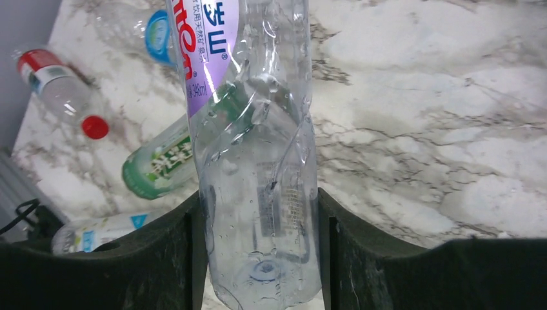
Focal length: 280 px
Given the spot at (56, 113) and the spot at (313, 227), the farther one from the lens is the spot at (56, 113).
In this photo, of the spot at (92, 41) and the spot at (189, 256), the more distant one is the spot at (92, 41).
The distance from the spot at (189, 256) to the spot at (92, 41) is 20 in.
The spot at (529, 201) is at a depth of 9 in.
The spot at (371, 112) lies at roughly 11 in from the camera.
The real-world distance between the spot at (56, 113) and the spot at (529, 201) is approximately 23 in.
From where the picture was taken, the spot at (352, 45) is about 11 in away.
